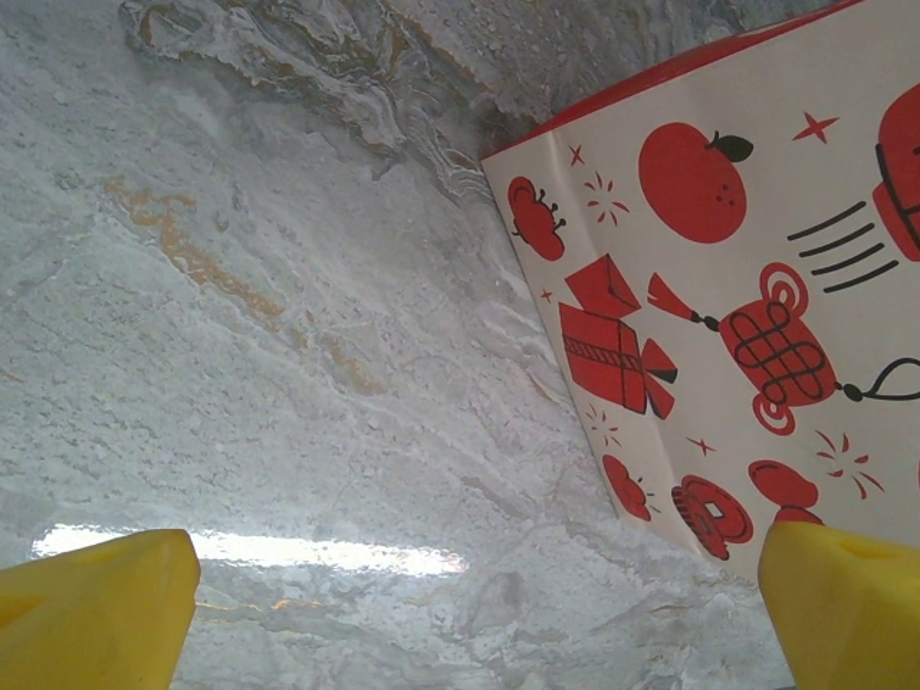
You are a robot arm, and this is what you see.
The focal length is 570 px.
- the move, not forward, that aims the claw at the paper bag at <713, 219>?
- You'd go 7.1 centimeters right and 3.4 centimeters up.
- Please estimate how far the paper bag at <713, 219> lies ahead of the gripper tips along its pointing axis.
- Approx. 9.9 centimeters.
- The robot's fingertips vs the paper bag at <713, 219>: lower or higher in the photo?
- The robot's fingertips are lower in the photo.
